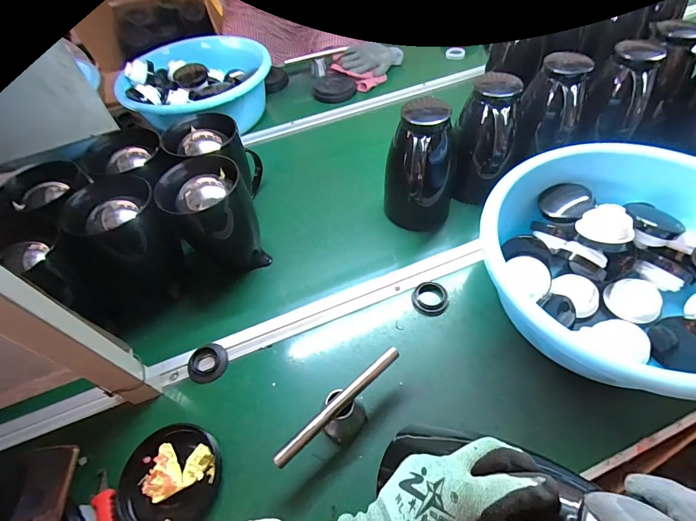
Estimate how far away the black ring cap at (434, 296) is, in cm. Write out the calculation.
Endpoints: (411, 298), (448, 298)
Actual size ≈ 6.1 cm
Size in pixels = 448 - 411 = 37 px
Focal length ≈ 360 px
Depth = focal length × actual size / size in pixels = 360 × 6.1 / 37 = 59.4 cm
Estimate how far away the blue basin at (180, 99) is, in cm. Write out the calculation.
Endpoints: (113, 85), (266, 92)
Actual size ≈ 37.0 cm
Size in pixels = √((266 - 113)² + (92 - 85)²) = 153 px
Depth = focal length × actual size / size in pixels = 360 × 37.0 / 153 = 87.1 cm
